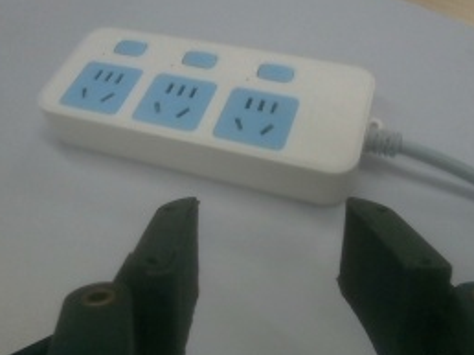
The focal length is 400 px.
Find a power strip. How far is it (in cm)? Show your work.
Pixel: (247, 116)
Opposite edges: (53, 78), (362, 140)
Span in pixels = sqrt((362 - 53)**2 + (140 - 78)**2) = 315 px
Physical span ~ 16.4 cm
Depth = focal length * physical span / span in pixels = 400 * 16.4 / 315 = 20.8 cm
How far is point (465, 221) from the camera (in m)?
0.190
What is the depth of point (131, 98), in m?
0.203
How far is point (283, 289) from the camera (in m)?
0.178
